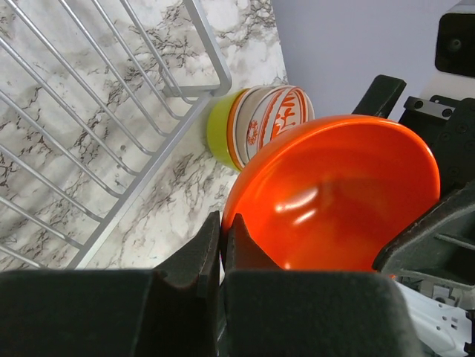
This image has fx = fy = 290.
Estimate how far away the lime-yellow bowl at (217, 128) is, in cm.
36.4
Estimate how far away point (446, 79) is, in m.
0.207
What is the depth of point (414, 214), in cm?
15.9
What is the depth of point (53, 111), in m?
0.234
